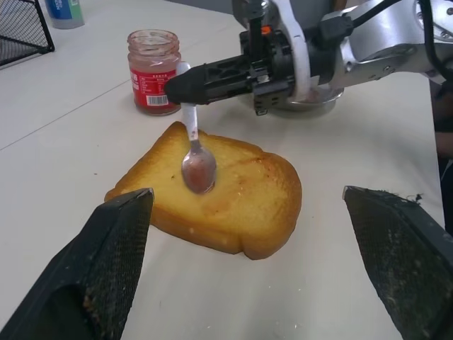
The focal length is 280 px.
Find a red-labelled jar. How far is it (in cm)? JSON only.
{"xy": [153, 57], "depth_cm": 28.6}
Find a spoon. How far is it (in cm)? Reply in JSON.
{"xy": [199, 163], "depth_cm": 22.2}
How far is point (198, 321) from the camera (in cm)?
17.2
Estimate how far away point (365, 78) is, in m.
0.24
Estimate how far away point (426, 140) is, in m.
0.34
